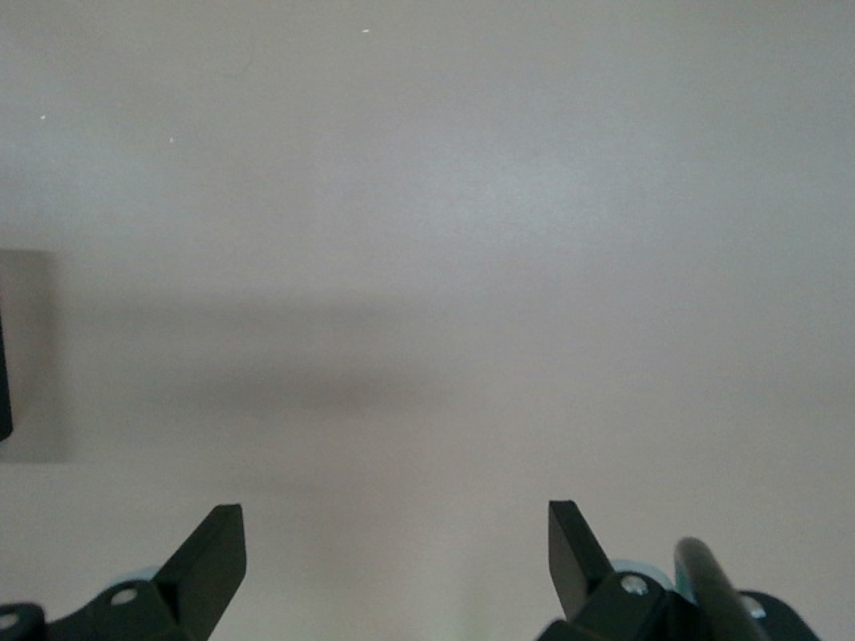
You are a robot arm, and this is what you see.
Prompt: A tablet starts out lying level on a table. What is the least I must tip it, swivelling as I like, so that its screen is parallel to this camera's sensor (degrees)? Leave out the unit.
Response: 9

